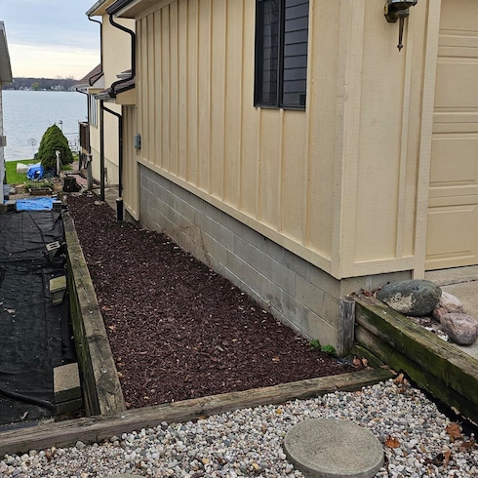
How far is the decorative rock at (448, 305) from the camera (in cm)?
376.2
